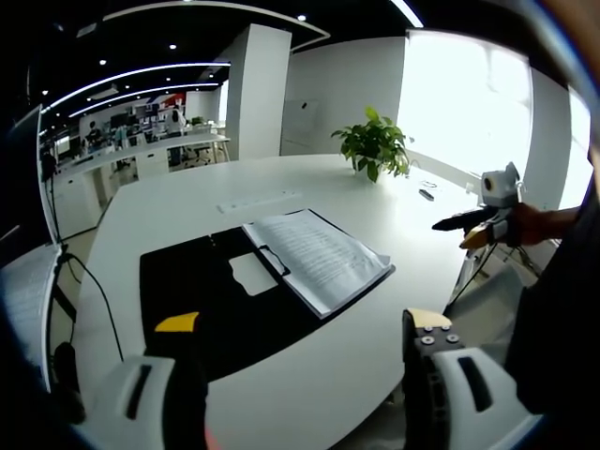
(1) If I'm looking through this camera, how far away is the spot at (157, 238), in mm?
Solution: approximately 404mm
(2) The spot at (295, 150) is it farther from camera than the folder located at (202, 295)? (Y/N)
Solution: Y
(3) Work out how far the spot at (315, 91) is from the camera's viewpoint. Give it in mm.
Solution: approximately 2847mm
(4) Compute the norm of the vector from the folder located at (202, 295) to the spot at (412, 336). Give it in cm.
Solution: approximately 32.1cm
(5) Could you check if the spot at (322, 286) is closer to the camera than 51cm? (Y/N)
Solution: Y
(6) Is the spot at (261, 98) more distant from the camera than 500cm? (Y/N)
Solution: N
